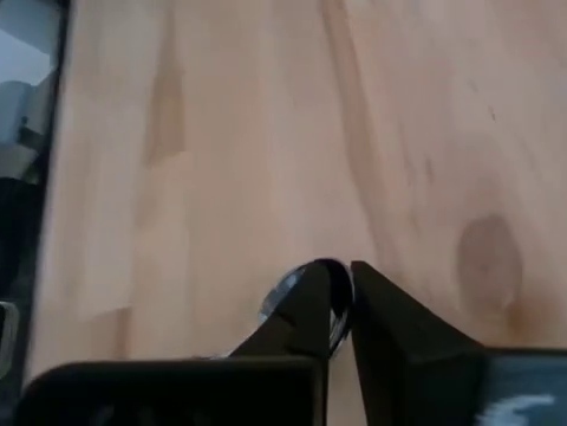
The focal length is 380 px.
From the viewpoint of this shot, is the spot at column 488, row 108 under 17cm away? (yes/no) yes
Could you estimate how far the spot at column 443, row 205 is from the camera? 11.2cm
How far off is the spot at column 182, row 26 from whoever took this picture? 22.2cm
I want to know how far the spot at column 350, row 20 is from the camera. 15.0cm
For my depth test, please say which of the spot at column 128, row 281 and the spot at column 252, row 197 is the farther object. the spot at column 128, row 281
